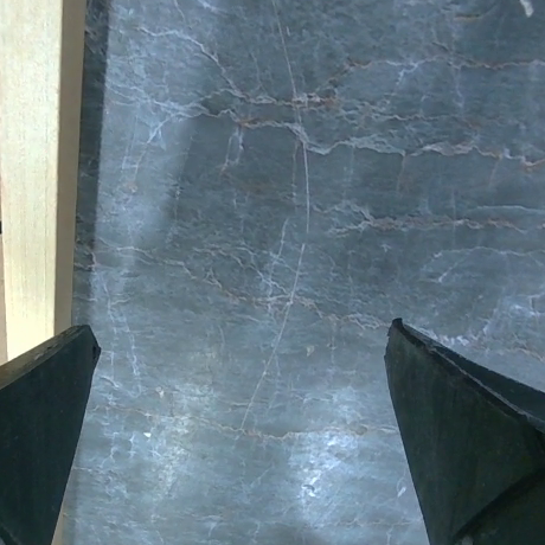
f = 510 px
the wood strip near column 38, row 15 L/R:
left
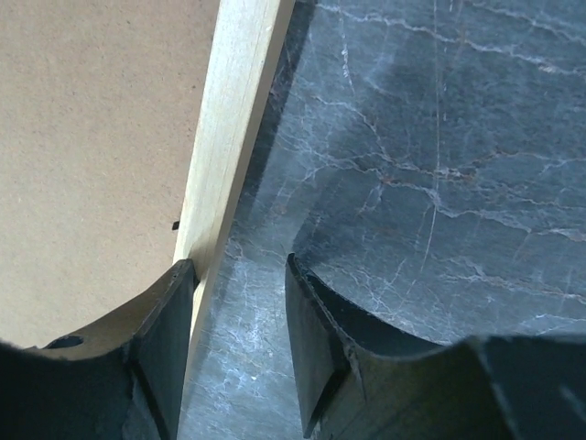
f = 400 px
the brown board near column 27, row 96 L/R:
left
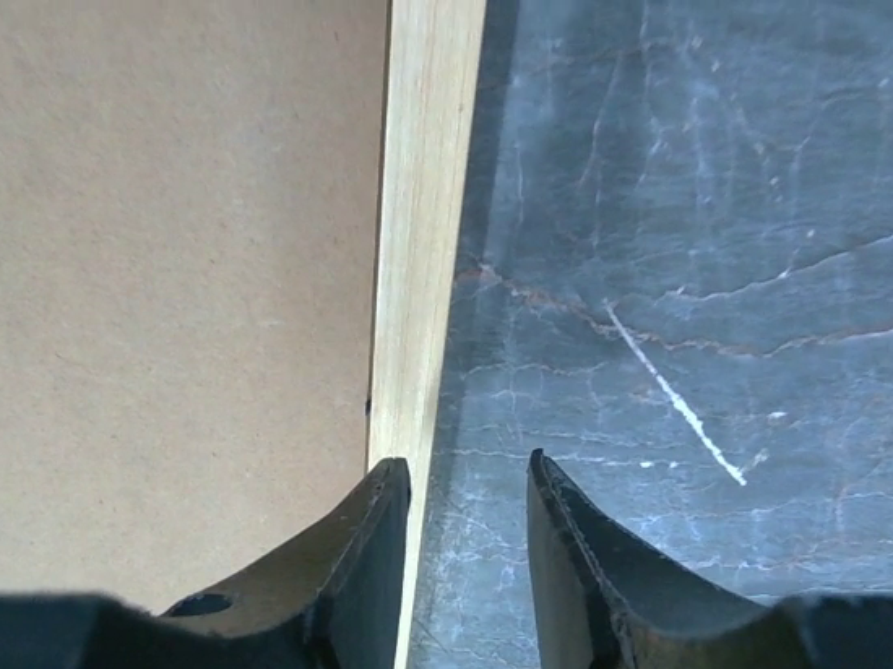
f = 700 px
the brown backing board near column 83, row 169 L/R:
left
